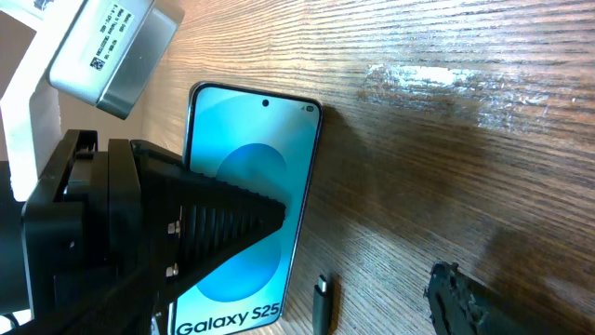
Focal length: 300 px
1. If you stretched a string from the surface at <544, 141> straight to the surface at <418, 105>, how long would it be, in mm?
43 millimetres
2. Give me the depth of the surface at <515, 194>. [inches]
3.6 inches
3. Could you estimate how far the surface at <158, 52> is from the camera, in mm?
97 millimetres
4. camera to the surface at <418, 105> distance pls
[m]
0.117 metres
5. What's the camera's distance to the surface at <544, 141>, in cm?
8.5 centimetres
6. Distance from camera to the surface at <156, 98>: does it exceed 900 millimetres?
nope
